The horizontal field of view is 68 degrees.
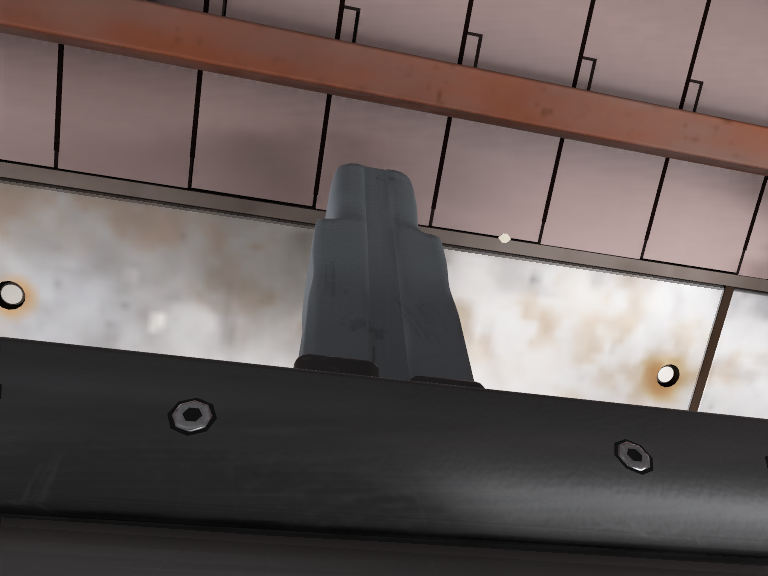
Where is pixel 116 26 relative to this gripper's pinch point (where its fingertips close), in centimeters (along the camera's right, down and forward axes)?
(-6.2, -4.1, -1.1)

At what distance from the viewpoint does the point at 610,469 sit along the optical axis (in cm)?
6.4

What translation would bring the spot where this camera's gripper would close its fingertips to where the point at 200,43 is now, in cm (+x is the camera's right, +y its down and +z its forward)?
(-4.2, -3.9, -0.8)

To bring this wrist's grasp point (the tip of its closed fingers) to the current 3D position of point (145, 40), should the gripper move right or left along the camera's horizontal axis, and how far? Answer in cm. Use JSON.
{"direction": "left", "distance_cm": 5.5}

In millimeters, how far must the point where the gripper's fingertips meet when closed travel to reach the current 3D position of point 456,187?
43

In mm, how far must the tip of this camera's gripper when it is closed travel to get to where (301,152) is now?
37

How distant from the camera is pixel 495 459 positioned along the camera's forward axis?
0.062 metres

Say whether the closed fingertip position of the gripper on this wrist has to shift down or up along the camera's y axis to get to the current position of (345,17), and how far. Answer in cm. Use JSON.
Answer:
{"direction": "up", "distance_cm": 5.7}

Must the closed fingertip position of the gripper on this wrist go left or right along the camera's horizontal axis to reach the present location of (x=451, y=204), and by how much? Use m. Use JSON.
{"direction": "right", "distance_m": 0.026}

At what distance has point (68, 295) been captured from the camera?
0.575 feet

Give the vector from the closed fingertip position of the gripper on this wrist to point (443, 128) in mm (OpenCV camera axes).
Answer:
(23, -27, 27)

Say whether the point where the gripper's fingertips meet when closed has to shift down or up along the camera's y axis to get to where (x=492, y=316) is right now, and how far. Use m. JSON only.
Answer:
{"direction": "down", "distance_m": 0.033}

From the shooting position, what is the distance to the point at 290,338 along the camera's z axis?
0.187 metres

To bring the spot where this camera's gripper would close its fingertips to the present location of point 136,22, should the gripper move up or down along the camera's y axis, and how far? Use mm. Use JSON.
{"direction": "up", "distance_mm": 43}

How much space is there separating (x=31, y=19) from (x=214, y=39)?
43 mm

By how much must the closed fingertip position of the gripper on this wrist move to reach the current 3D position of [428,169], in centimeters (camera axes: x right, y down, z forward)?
(1.9, -1.4, 3.0)

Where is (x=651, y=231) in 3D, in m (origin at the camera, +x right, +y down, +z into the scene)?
(0.092, -0.020, 0.195)

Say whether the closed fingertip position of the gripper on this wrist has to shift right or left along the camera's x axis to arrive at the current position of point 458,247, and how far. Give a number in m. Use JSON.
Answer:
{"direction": "right", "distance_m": 0.029}
